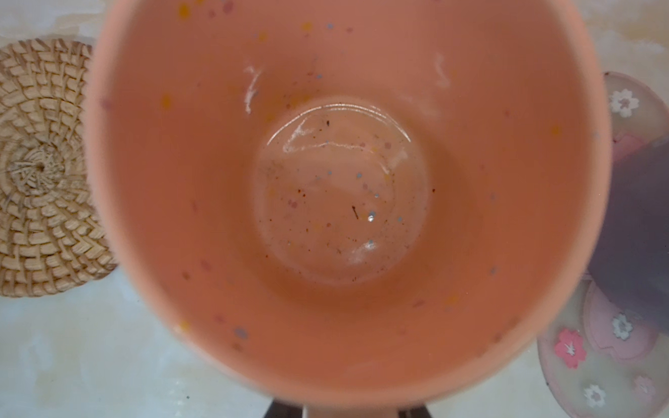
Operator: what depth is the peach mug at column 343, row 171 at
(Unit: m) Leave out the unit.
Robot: 0.132
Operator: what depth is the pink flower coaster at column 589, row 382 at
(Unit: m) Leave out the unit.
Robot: 0.155
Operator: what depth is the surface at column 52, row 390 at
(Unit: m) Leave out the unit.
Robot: 0.149
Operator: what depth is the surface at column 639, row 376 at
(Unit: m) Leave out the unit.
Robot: 0.155
